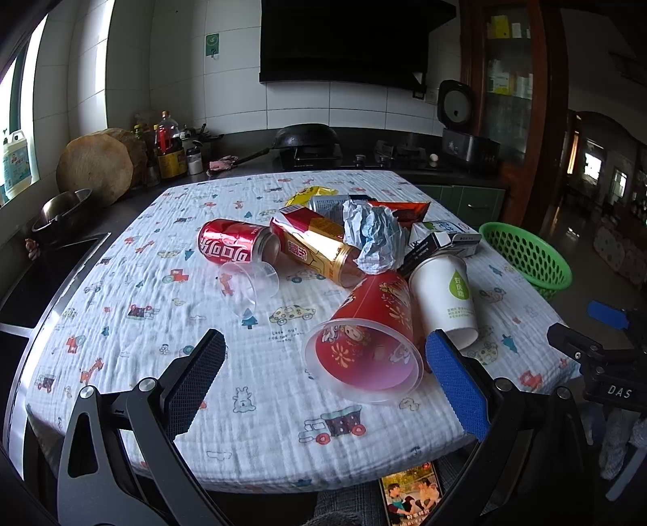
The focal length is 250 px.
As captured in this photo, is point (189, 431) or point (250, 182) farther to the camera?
point (250, 182)

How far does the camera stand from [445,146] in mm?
1130

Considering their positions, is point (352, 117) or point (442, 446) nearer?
point (442, 446)

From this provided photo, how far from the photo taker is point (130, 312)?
258mm

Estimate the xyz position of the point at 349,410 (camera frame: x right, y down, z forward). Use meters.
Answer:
(0.020, 0.125, 0.183)

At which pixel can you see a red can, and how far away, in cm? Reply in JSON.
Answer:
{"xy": [230, 241], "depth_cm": 30.2}

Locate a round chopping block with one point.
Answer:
[95,168]

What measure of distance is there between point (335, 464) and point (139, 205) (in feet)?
2.718

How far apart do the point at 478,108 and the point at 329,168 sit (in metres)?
1.090

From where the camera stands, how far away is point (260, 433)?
0.533ft

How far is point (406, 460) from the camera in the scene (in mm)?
144

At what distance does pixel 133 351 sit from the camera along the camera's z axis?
209 millimetres

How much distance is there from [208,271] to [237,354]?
0.521 ft

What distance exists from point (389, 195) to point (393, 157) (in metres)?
0.569

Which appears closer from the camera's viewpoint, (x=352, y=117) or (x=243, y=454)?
(x=243, y=454)

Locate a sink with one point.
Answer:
(44, 279)

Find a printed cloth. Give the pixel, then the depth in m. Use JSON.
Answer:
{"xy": [133, 323], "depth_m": 0.242}

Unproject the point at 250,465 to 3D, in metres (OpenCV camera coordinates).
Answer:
(-0.058, 0.157, 0.137)

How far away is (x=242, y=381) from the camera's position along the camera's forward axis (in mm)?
202

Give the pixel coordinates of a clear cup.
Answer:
(248, 285)

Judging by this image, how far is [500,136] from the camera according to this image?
1036 millimetres

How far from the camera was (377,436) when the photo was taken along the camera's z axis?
162 mm

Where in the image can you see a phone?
(412, 495)
